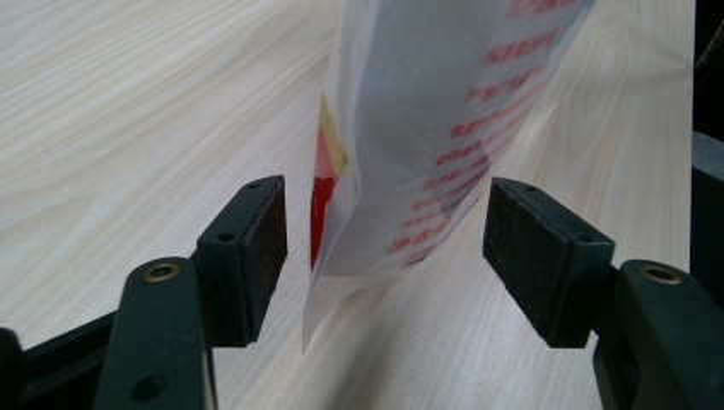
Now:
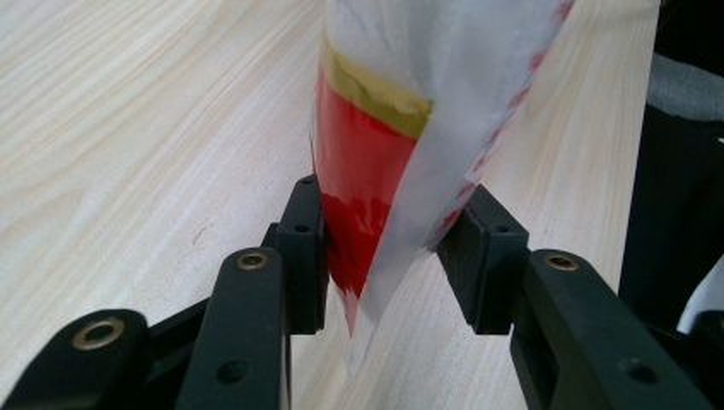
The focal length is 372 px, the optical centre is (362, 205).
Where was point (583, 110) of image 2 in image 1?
[626, 154]
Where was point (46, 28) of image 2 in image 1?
[82, 37]
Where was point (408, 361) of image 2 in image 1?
out of view
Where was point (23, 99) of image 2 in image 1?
[45, 102]
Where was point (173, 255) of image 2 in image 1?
hidden
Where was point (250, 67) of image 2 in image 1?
[281, 88]
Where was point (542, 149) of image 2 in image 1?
[586, 191]
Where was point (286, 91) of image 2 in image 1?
[317, 113]
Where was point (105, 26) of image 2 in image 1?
[139, 40]
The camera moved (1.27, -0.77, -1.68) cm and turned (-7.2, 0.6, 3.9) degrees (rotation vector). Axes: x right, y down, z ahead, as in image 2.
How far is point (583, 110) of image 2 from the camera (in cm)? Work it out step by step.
Match in image 1: (626, 154)
Lens distortion: small
Without the rotation = (626, 154) rotated by (7.2, -0.6, -3.9) degrees = (622, 88)
Disparity in x = 622 - 583 = 39 px
Pixels from centre = 622 - 362 = 260 px
Depth = (focal length * move right - pixels from centre * move ahead) / disparity = (372 * 1.27 - 260 * (-1.68)) / 39 = (472.44 - (-436.8)) / 39 = 909.24 / 39 = 23.3 cm
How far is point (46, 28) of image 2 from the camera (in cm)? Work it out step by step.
Match in image 1: (82, 37)
Lens distortion: small
Without the rotation = (82, 37) rotated by (7.2, -0.6, -3.9) degrees = (44, -3)
Disparity in y = -3 - 28 = -31 px
Pixels from centre = -3 - 205 = -208 px
Depth = (focal length * move down - pixels from centre * move ahead) / disparity = (372 * (-0.77) - (-208) * (-1.68)) / (-31) = (-286.44 - 349.44) / (-31) = -635.88 / (-31) = 20.5 cm
